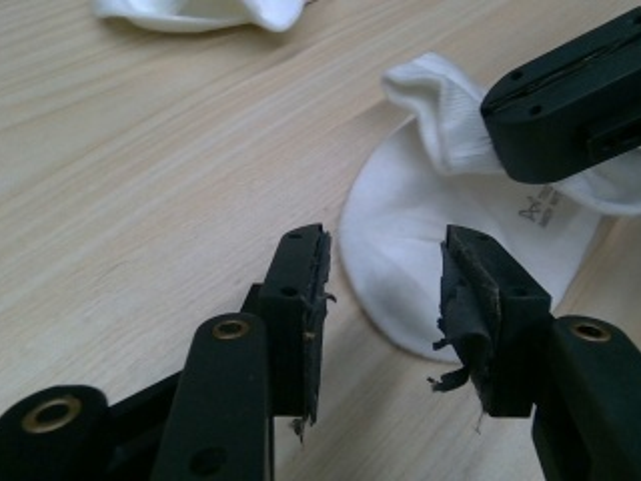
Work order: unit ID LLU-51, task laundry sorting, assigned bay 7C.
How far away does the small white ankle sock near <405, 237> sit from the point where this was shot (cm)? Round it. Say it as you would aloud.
Fourteen centimetres.
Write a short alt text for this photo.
Black robotic gripper fingers over a pale wooden surface with white fabric items lying on it.
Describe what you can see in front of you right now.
A white sock-like item with a ribbed edge and some small printed text lies on a pale wood-grain surface, and part of another white fabric item shows at the top. Two black gripper fingers with worn, ragged inner pads reach in from the bottom. Another black mechanical part extends in from the right, over the white fabric.
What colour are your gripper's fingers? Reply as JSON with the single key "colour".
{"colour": "black"}
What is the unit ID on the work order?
The unit ID on the work order is LLU-51.
